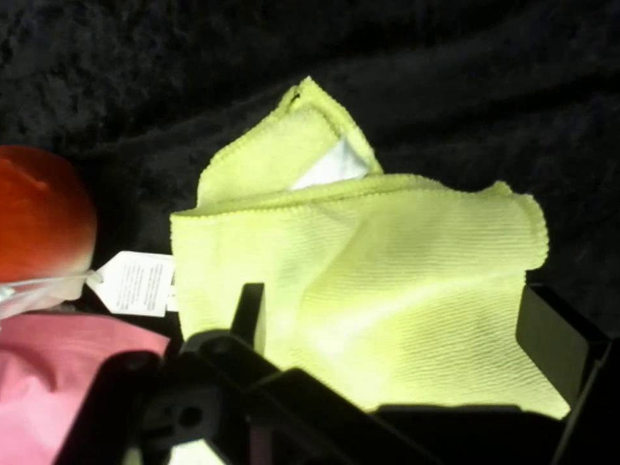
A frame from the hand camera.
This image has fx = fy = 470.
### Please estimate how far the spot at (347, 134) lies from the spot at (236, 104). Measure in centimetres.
5.5 centimetres

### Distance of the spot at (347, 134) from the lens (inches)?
8.0 inches

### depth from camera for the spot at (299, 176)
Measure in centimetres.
20.3 centimetres

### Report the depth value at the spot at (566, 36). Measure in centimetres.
19.5 centimetres

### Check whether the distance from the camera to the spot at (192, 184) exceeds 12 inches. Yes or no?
no

